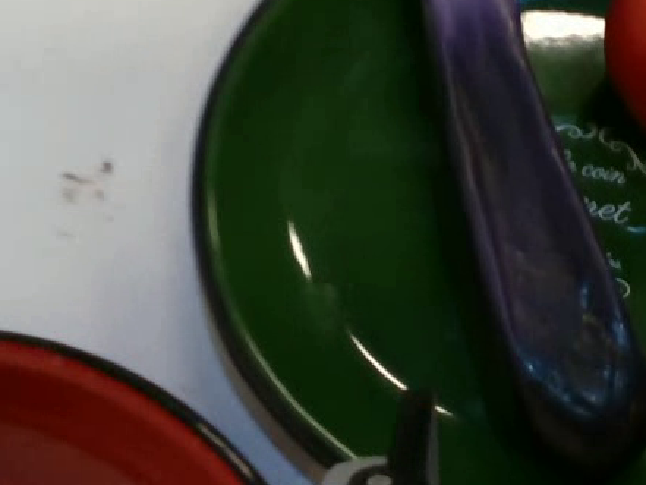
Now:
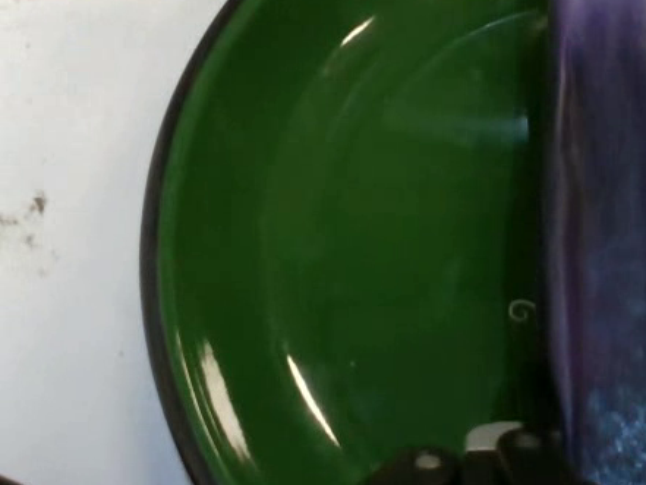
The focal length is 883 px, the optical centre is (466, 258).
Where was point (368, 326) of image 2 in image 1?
[362, 254]
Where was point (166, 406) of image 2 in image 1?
[211, 304]
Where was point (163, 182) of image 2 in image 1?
[206, 142]
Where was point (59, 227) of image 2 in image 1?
[124, 186]
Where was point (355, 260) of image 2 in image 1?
[352, 205]
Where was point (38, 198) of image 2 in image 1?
[107, 163]
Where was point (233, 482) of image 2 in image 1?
[262, 356]
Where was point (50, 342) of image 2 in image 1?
[119, 270]
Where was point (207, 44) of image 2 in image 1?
[237, 40]
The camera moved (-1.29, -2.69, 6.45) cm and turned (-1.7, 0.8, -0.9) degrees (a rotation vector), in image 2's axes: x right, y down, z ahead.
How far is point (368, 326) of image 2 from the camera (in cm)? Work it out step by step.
In image 1: (362, 254)
Lens distortion: small
Corrected for the turn = (362, 254) rotated by (1.7, -0.8, 0.9) degrees = (350, 226)
Shift in y = 226 - 326 = -100 px
Pixels from centre = 226 - 258 = -32 px
Depth = (focal length · move down - pixels from centre · move ahead) / shift = (883 · (-2.69) - (-32) · 6.45) / (-100) = (-2375.27 - (-206.4)) / (-100) = -2168.87 / (-100) = 21.7 cm
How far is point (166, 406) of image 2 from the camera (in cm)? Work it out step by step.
In image 1: (211, 304)
Lens distortion: small
Corrected for the turn = (211, 304) rotated by (1.7, -0.8, 0.9) degrees = (197, 274)
Shift in y = 274 - 406 = -132 px
Pixels from centre = 274 - 258 = 16 px
Depth = (focal length · move down - pixels from centre · move ahead) / shift = (883 · (-2.69) - 16 · 6.45) / (-132) = (-2375.27 - 103.2) / (-132) = -2478.47 / (-132) = 18.8 cm
